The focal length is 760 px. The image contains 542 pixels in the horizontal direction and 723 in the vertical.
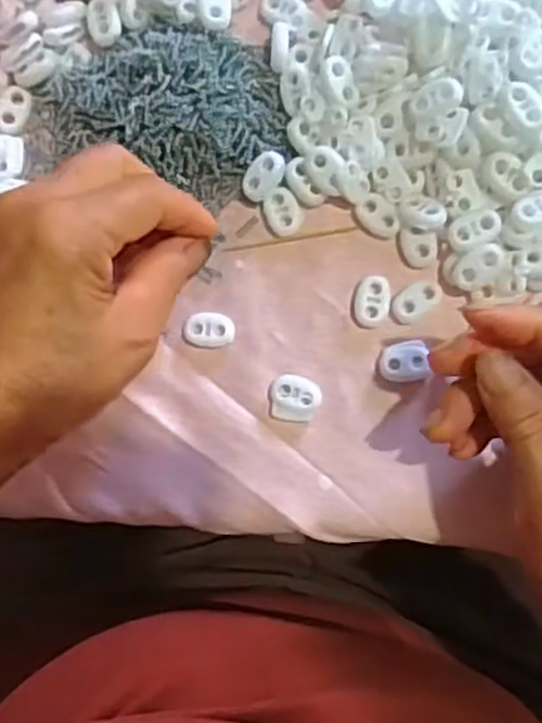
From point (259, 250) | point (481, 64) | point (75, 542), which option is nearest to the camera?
point (481, 64)

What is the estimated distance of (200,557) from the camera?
44.9 cm

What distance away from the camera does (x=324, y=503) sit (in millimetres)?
328

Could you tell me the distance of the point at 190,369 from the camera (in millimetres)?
343

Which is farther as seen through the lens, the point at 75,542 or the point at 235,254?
the point at 75,542

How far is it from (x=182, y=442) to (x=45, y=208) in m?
0.122

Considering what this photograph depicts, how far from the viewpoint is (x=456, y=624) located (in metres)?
0.422

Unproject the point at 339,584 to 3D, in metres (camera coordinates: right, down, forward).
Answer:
(0.040, 0.130, 0.435)

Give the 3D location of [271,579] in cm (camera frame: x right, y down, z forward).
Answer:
(0.0, 12.9, 44.2)

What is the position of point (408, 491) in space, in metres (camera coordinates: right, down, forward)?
(0.059, 0.056, 0.324)

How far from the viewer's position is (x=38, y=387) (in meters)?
0.268

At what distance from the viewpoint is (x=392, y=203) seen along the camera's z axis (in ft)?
1.088

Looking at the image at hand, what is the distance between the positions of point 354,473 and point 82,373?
12.5cm

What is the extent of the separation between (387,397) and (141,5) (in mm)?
210

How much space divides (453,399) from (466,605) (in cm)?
19.1

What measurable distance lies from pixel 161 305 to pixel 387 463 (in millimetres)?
118

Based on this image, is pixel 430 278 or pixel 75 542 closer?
pixel 430 278

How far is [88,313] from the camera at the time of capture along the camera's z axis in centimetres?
27.5

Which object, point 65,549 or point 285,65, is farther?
point 65,549

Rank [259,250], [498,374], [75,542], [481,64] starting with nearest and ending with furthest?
[498,374]
[481,64]
[259,250]
[75,542]

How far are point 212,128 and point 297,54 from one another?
51 millimetres

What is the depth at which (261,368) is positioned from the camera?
339mm

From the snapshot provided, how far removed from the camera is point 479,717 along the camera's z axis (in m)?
0.307
